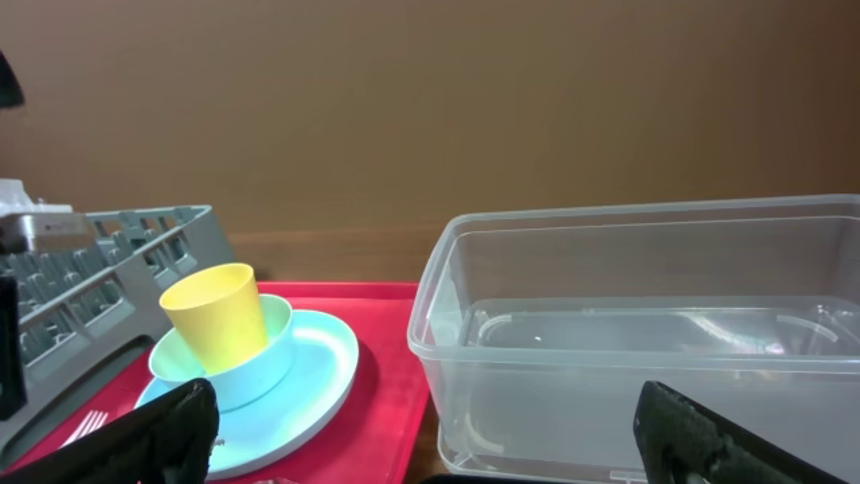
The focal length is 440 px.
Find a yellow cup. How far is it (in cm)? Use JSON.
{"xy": [210, 303], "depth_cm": 33.3}
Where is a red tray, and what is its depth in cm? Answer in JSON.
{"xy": [359, 449], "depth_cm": 30.2}
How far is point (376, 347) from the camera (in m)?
0.399
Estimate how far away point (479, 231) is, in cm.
36.9
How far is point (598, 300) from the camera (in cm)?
38.7
